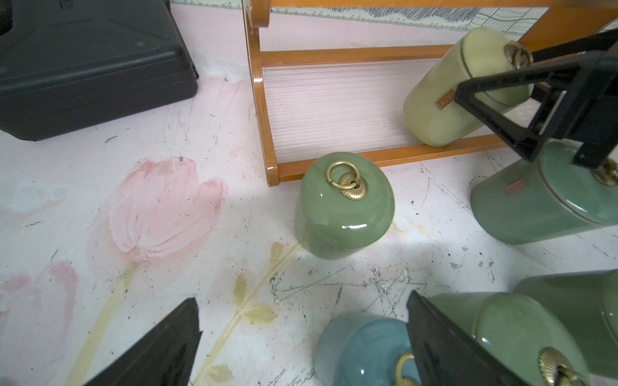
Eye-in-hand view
**Question:** Would moving the gripper 20 cm in its pointing direction leave it still before the sage green canister at column 546, row 198? Format: JSON
**Answer:** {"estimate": false}

**Question:** How far is the black case at column 95, row 60 from where the fingertips are? Report lengths in centimeters. Format: JSON
**Answer:** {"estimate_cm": 28.4}

**Question:** How far should you strafe to line up with the sage green canister at column 546, row 198? Report lengths in centimeters. Format: JSON Positive means right.
**Answer:** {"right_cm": 21.6}

